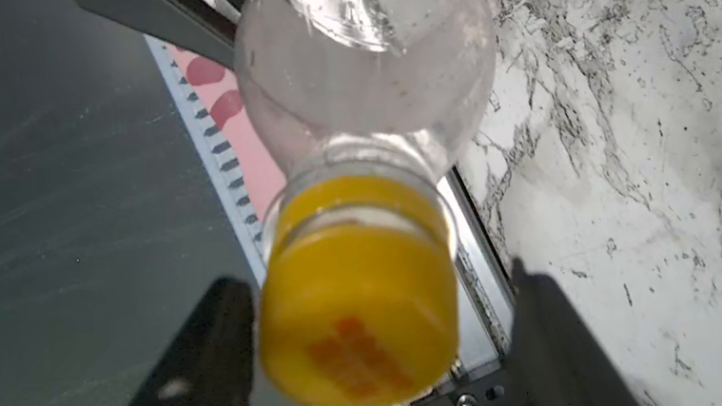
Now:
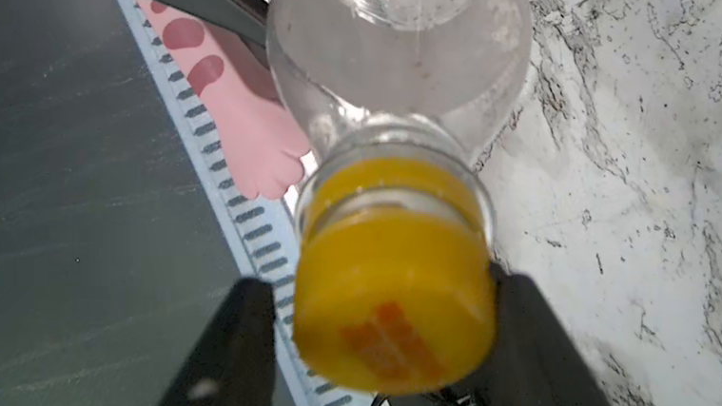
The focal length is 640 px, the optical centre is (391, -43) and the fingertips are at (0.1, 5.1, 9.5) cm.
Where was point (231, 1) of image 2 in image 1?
[210, 32]
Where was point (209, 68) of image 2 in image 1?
[230, 104]
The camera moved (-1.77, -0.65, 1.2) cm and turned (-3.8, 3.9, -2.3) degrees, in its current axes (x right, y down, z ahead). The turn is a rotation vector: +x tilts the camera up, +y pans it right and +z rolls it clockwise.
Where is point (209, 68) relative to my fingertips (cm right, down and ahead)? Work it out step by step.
Same point in image 1: (230, 104)
Lens distortion: small
Corrected for the turn = (230, 104) rotated by (3.8, -3.9, 2.3) degrees = (180, 55)
Parallax in x = 180 − 209 = -29 px
Pixels from centre = 180 − 391 = -211 px
Depth = (focal length × move right − pixels from centre × move ahead) / parallax = (640 × (-1.77) − (-211) × 1.2) / (-29) = (-1132.8 − (-253.2)) / (-29) = -879.6 / (-29) = 30.3 cm
Right of the camera ≈ -8.6 cm
Down from the camera ≈ 4.9 cm
Offset = (right, down, depth) − fingertips = (-8.6, 4.9, 30.3) − (0.1, 5.1, 9.5) = (-8.7, -0.2, 20.8) cm
Between the fingers? no
